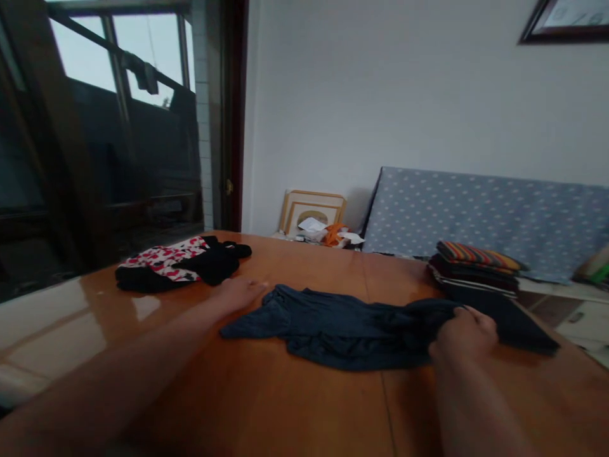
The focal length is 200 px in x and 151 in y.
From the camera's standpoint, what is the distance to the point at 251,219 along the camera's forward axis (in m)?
1.80

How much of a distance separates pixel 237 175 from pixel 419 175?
1.14 m

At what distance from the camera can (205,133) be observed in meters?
1.32

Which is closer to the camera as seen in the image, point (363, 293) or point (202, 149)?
point (363, 293)

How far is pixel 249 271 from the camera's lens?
62.5cm

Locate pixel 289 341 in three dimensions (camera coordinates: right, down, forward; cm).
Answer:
(-2.9, 27.7, 36.2)

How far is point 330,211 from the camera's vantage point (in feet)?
5.32

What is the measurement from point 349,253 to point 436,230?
32.69 inches

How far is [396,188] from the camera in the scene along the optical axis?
129.3 cm

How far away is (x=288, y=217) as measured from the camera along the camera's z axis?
5.522 ft

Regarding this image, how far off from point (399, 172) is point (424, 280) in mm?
888

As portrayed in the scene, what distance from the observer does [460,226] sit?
1.31 m

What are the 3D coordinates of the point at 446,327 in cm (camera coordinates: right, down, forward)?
(21.7, 20.2, 30.9)

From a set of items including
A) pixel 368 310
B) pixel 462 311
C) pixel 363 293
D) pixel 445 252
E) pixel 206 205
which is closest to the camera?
pixel 462 311

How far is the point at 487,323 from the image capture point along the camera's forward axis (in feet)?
1.05

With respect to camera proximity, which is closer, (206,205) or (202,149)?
(202,149)

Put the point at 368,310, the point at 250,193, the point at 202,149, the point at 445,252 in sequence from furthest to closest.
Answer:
the point at 250,193
the point at 202,149
the point at 445,252
the point at 368,310

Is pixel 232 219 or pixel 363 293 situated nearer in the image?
pixel 363 293

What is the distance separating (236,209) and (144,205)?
2.362 feet

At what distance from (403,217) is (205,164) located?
142.5 cm

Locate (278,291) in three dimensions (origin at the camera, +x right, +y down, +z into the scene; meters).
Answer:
(-0.067, 0.212, 0.499)

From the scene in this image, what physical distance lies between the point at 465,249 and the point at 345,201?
100.7 centimetres

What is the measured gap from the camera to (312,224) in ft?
5.15
